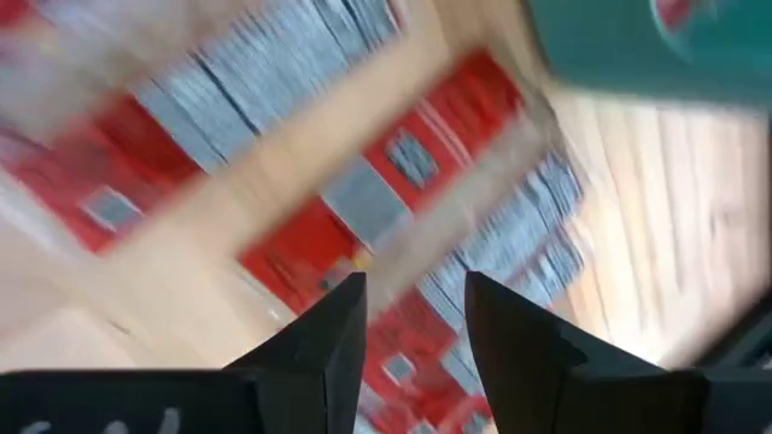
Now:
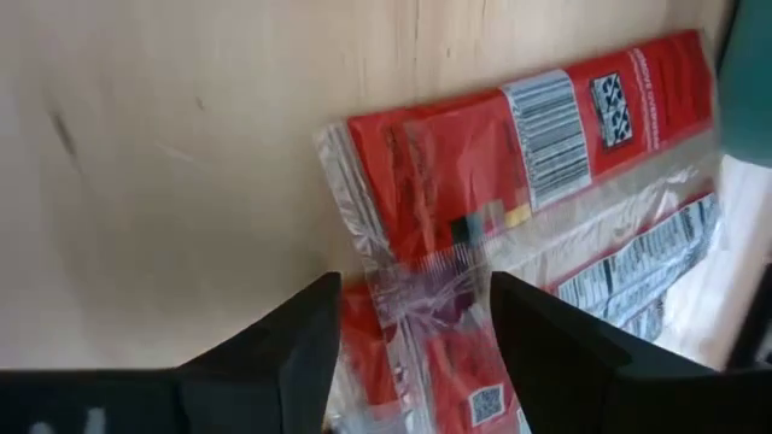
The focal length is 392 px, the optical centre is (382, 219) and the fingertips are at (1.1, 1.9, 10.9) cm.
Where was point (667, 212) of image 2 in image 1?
[506, 192]
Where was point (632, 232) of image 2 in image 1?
[471, 224]
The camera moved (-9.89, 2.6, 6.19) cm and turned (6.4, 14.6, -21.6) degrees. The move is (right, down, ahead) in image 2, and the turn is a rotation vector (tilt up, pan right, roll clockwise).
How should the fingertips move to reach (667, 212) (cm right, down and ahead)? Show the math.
Same point in image 1: (506, 192)
Lens distortion: small
Without the rotation = (506, 192) rotated by (-6.4, -14.6, 21.6) degrees = (398, 263)
Disparity in x = 398 - 667 = -269 px
Pixels from centre = 398 - 382 = 16 px
Depth = (focal length * move right - pixels from centre * move ahead) / disparity = (392 * (-9.89) - 16 * 6.19) / (-269) = (-3876.88 - 99.04) / (-269) = -3975.92 / (-269) = 14.8 cm
Right of the camera: about 10.9 cm
Down from the camera: about -0.2 cm
Offset = (right, down, depth) - fingertips = (10.9, -0.2, 14.8) - (1.1, 1.9, 10.9) = (9.8, -2.1, 3.9) cm
Would closing now pinch that exact spot? no
